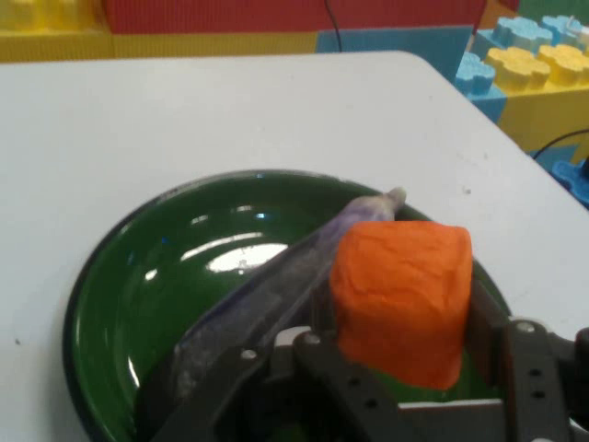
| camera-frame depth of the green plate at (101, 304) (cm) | 27.6 |
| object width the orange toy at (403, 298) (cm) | 4.1 |
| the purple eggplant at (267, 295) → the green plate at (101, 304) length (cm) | 8.2 |
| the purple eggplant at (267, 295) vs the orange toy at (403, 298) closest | orange toy |
